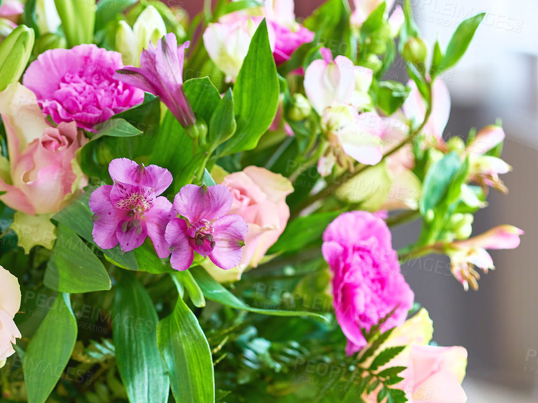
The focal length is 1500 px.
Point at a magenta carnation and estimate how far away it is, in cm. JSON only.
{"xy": [364, 276], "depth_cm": 76.7}
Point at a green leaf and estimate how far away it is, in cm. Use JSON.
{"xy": [140, 353], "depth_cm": 74.6}
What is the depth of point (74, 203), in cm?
72.6
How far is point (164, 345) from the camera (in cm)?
73.8
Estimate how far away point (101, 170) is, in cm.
73.6
